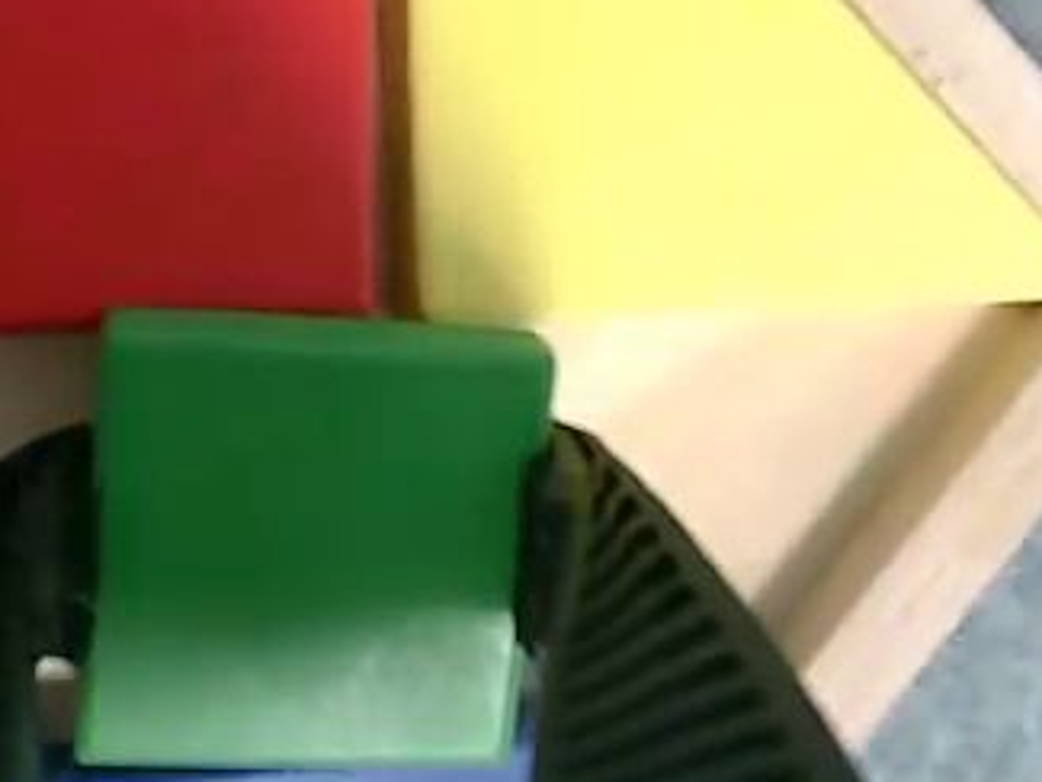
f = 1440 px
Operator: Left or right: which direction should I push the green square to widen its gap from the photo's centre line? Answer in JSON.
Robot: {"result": "left"}
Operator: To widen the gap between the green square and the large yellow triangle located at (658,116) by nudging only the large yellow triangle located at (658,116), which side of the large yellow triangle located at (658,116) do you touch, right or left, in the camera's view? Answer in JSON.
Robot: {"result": "left"}
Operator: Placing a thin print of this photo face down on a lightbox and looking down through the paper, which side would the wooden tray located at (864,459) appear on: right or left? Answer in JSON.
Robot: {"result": "left"}
